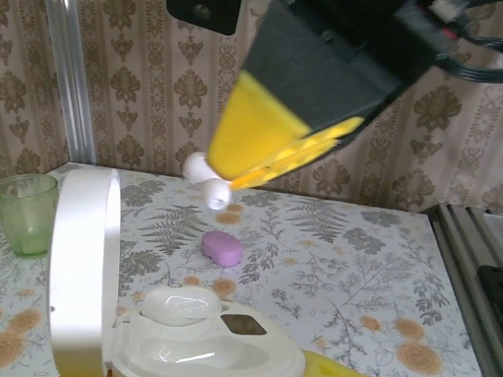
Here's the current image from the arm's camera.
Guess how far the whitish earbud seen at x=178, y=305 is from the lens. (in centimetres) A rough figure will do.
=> approx. 9 centimetres
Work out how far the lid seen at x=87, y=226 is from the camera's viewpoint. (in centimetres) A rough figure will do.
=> approx. 7 centimetres
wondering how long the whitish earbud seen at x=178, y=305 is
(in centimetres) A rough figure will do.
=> approx. 2 centimetres
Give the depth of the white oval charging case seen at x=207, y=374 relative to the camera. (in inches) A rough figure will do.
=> approx. 3 inches
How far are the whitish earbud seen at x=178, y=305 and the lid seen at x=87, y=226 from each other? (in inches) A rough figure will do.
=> approx. 1 inch
